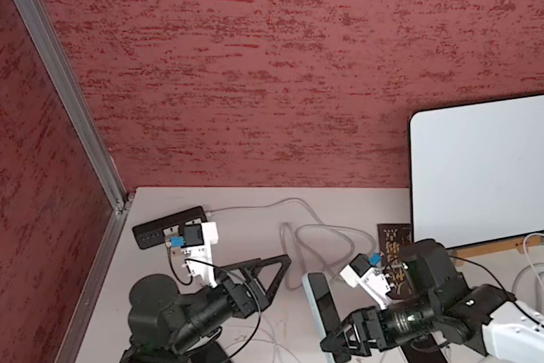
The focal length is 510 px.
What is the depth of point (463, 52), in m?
0.97
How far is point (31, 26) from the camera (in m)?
0.92
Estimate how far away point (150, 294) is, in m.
0.60
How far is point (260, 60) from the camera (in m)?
0.99
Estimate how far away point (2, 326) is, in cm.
84.9
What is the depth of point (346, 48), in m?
0.97
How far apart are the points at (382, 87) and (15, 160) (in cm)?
69.7
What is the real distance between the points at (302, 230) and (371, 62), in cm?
39.8
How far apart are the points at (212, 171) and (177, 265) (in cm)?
57.5
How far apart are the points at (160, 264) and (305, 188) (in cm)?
38.5
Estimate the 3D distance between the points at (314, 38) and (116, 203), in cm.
65.4
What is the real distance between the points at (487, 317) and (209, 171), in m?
0.82
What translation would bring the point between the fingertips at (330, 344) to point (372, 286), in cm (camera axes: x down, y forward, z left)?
-9.1, -2.4, -6.3
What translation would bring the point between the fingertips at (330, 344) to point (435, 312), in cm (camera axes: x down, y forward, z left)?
-6.4, -10.7, -14.0
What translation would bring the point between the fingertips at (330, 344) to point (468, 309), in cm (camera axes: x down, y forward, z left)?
-7.3, -15.0, -17.3
